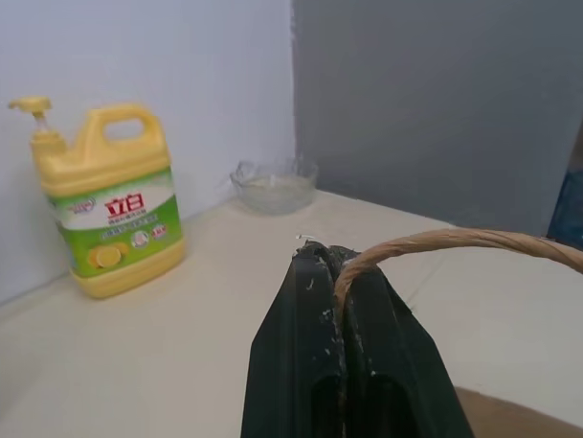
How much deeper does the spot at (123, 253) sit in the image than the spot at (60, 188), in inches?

2.4

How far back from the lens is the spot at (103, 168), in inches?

16.6

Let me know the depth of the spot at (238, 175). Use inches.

28.6

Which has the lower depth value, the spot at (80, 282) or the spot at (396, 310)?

spot at (396, 310)

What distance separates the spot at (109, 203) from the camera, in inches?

17.1

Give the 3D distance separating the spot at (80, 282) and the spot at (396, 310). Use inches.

18.9

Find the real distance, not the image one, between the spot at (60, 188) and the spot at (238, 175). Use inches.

14.2

